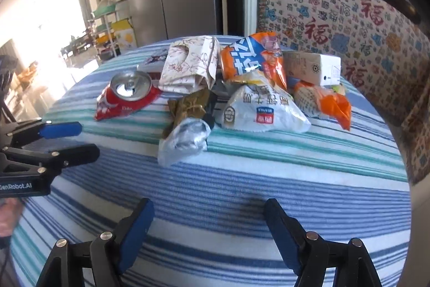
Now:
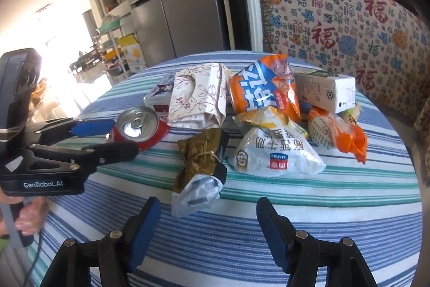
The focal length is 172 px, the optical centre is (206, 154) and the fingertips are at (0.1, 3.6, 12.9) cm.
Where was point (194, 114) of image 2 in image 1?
[185, 76]
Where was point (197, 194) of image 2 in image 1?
[185, 137]
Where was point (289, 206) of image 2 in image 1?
[276, 161]
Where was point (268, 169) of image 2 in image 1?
[255, 123]
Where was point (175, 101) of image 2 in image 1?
[167, 66]
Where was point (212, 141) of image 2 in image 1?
[202, 97]
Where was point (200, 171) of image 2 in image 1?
[189, 116]
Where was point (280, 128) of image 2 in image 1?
[266, 85]
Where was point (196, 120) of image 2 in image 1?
[186, 83]
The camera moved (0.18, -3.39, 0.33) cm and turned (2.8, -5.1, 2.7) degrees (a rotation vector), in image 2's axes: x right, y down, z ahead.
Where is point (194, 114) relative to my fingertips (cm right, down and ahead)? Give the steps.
Match in image 1: (185, 76)
Lens distortion: too large to triangulate
Estimated depth ≈ 17.6 cm
Right of the camera = (x − centre x) × depth ÷ focal length = (194 − 206) × 17.6 ÷ 172 = -1.2 cm
Down from the camera = (y − centre y) × depth ÷ focal length = (114 − 154) × 17.6 ÷ 172 = -4.1 cm
Offset = (right, down, depth) − fingertips = (-1.2, -4.1, 17.6) − (0.1, 3.6, 12.9) = (-1.3, -7.7, 4.7) cm
Between the fingers? no
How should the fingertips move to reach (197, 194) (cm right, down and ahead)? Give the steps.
Match in image 1: (185, 137)
Lens distortion: small
Without the rotation = (185, 137) rotated by (-2.8, 5.1, -2.7) degrees = (200, 146)
Disparity in y = 146 − 194 = -48 px
Pixels from centre = 146 − 154 = -8 px
Depth = (focal length × move down − pixels from centre × move ahead) ÷ disparity = (172 × (-3.39) − (-8) × 0.33) ÷ (-48) = (-583.08 − (-2.64)) ÷ (-48) = -580.44 ÷ (-48) = 12.1 cm
Right of the camera = (x − centre x) × depth ÷ focal length = (197 − 206) × 12.1 ÷ 172 = -0.6 cm
Down from the camera = (y − centre y) × depth ÷ focal length = (194 − 154) × 12.1 ÷ 172 = 2.8 cm
Offset = (right, down, depth) − fingertips = (-0.6, 2.8, 12.1) − (0.1, 3.6, 12.9) = (-0.7, -0.8, -0.8) cm
Between the fingers? yes
